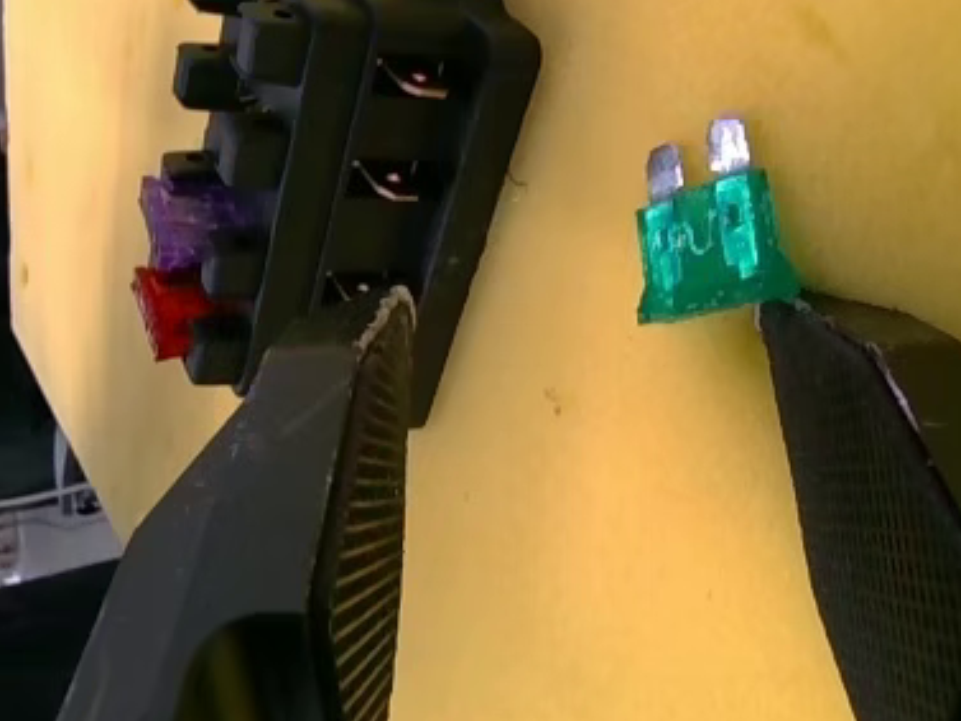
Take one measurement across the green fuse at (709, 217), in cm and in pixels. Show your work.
True span ≈ 1.4 cm
Edges: (638, 230), (771, 206)
Span in the image = √((771 − 638)² + (230 − 206)²) = 135 px
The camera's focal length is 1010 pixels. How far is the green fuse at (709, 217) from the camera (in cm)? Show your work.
Depth = focal length × true span / span in the image = 1010 × 1.4 / 135 = 10.5 cm
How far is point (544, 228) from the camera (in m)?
0.126
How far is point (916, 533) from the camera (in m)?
0.066
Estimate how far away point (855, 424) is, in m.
0.075
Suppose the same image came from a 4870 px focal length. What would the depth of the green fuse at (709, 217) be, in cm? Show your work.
Depth = focal length × true span / span in the image = 4870 × 1.4 / 135 = 50.5 cm
